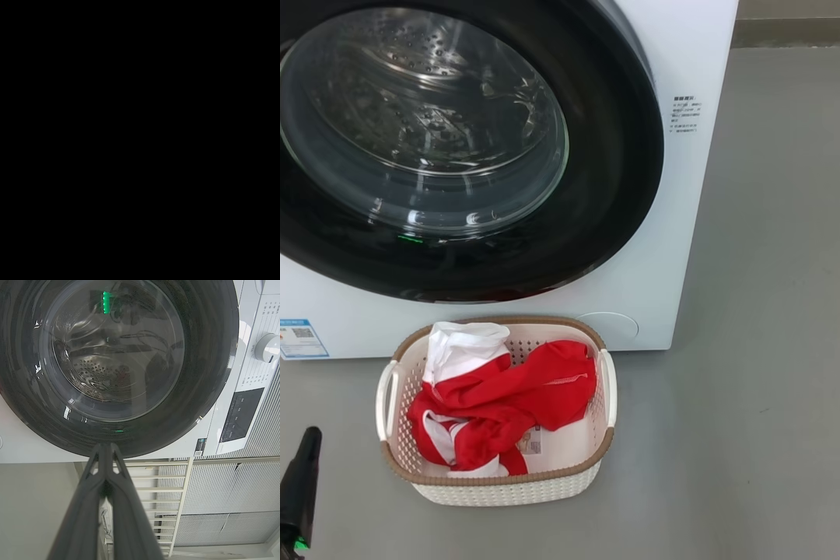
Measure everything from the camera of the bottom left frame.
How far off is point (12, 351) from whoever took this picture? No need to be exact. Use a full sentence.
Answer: The estimated depth of point (12, 351) from the camera is 35 centimeters.
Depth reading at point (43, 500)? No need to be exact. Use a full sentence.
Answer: Point (43, 500) appears at a camera distance of 106 centimeters.
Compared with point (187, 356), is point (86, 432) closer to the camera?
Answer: nope
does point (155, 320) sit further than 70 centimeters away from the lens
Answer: nope
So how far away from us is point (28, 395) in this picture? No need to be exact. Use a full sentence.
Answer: The camera is separated from point (28, 395) by 39 centimeters.
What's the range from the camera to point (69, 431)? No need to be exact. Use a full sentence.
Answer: The range from the camera to point (69, 431) is 47 centimeters.
